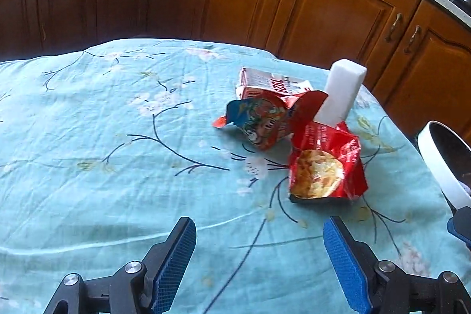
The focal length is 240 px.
Q1. With the gripper opened to 3 cm, will the red snack bag located at (x=326, y=165) fit between the fingers?
A: Yes B: No
A1. B

Q2. What's the camera depth reading for the red snack bag located at (x=326, y=165)?
A: 19.5 cm B: 39.7 cm
A2. A

Q3. Let me know the depth of the white block located at (x=344, y=93).
A: 23.1 cm B: 12.0 cm C: 3.2 cm D: 6.2 cm
A3. A

Q4. Between the red snack bag located at (x=326, y=165) and the white block located at (x=344, y=93), what's the distance?
A: 8.7 cm B: 5.3 cm
A4. A

